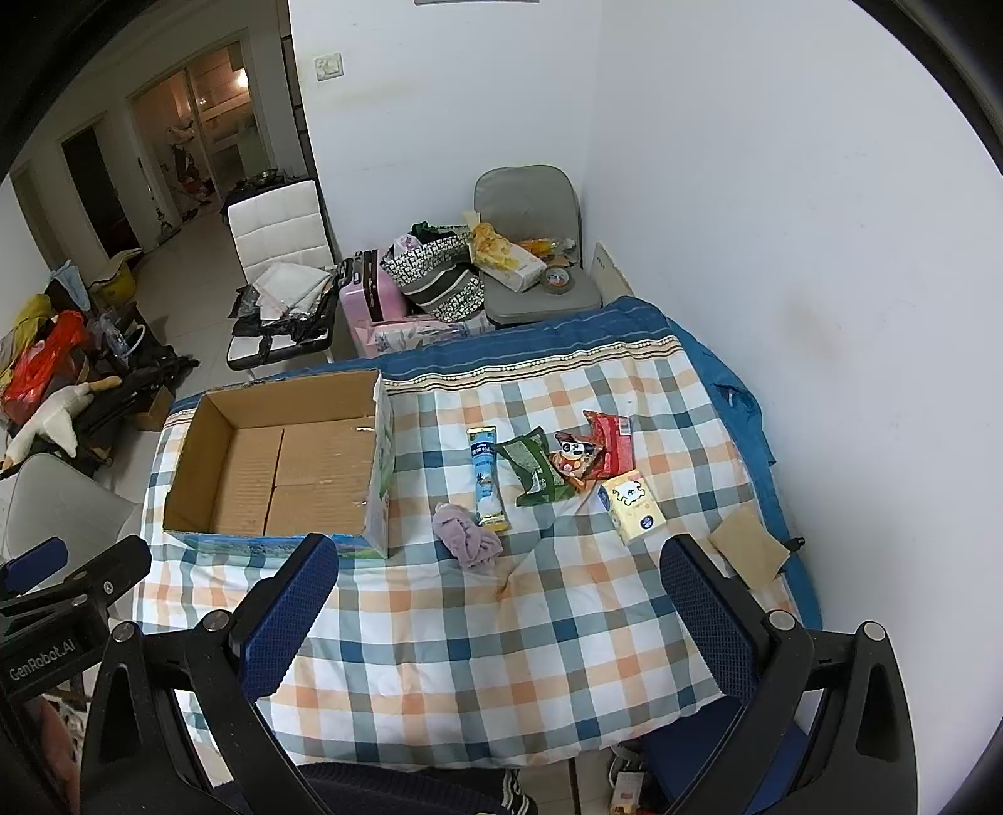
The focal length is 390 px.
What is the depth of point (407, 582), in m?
0.472
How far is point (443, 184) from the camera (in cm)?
121.1
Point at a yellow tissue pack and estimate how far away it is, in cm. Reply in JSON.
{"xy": [632, 506], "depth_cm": 50.9}
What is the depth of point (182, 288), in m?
2.176
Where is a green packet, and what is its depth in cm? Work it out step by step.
Position in the image: (533, 467)
Edges: (520, 436), (548, 503)
Apparent span = √((548 − 520)² + (503 − 436)²) = 73 px
True span ≈ 10.7 cm
Distance from the camera = focal length × true span / apparent span = 390 × 10.7 / 73 = 57.2 cm
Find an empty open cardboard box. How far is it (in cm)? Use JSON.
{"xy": [283, 464], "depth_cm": 56.6}
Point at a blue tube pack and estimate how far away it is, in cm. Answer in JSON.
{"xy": [486, 480], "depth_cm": 54.3}
